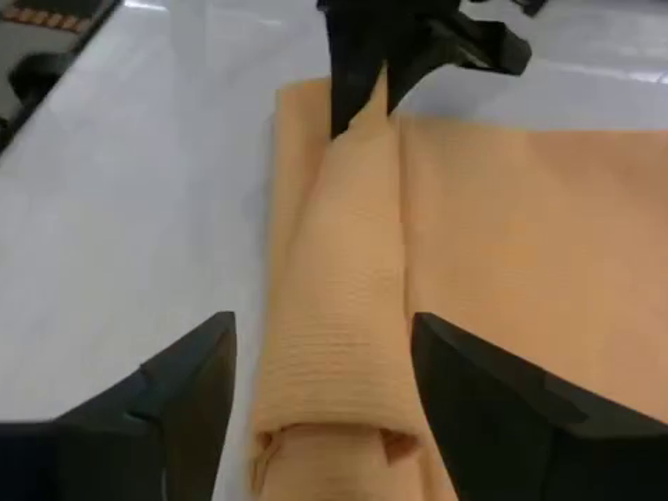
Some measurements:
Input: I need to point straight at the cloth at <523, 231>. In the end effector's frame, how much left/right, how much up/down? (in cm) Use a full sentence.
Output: Move the gripper 12.7 centimeters to the right and 2.3 centimeters down.
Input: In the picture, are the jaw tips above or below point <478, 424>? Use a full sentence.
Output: In the picture, the jaw tips are above point <478, 424>.
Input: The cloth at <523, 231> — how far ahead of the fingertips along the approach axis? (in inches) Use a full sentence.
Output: The remaining forward travel before the fingers are even with the cloth at <523, 231> is 5.9 inches.
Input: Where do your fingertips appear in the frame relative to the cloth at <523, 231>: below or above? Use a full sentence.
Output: The fingertips appear below the cloth at <523, 231> in the frame.
